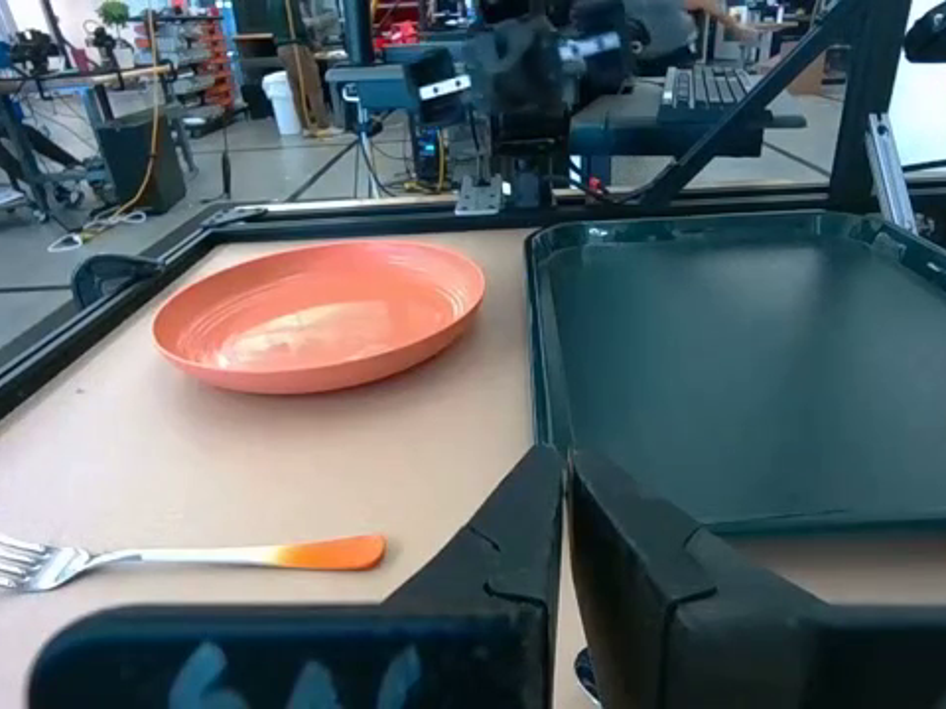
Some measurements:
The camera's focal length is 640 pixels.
[request] To drag the tray near 795,365 toward the middle of the image, which side of it do you hold, right or left?
1: right 2: left
[reply] 2: left
[request] To centre the plate near 316,318, which direction would be productive to pan, right or left?
1: right 2: left
[reply] 2: left
